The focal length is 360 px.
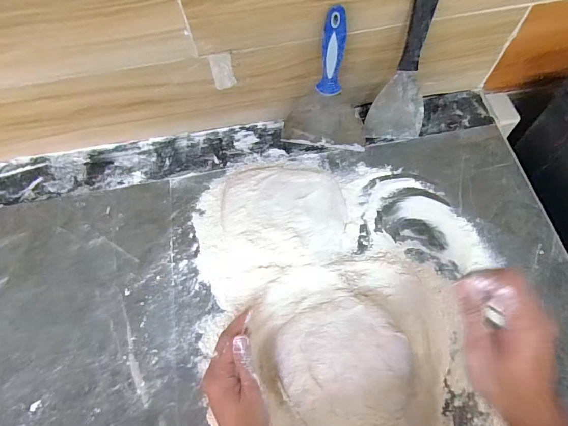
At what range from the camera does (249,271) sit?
538 mm

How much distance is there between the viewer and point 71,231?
1.950 ft

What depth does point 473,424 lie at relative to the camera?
46.2 cm

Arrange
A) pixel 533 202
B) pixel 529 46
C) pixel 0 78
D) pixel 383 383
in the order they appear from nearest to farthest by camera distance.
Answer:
pixel 383 383, pixel 0 78, pixel 533 202, pixel 529 46

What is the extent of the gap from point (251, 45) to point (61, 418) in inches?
22.69

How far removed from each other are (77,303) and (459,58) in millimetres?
725

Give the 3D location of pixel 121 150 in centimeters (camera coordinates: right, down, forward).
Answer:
(-30.5, -11.7, 67.7)

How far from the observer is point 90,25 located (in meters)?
0.451

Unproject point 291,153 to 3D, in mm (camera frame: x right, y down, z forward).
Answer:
(13, -108, 651)

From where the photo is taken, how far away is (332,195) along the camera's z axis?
0.578m

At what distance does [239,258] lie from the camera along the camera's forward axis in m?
0.539

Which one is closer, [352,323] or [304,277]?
[352,323]

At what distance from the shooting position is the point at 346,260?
0.553 meters

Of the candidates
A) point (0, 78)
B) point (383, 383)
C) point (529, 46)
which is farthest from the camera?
point (529, 46)

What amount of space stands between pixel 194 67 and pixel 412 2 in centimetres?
32.5

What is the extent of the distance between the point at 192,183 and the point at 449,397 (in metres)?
0.502

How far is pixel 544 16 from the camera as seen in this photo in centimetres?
62.2

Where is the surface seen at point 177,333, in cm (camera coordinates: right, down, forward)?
(-15.5, 17.4, 52.4)

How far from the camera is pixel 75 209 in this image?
61.6 cm

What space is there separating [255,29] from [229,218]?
277 mm

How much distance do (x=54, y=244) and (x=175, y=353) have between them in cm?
27.0

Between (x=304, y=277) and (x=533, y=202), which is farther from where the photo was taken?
(x=533, y=202)

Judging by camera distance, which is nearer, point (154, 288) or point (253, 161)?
point (154, 288)
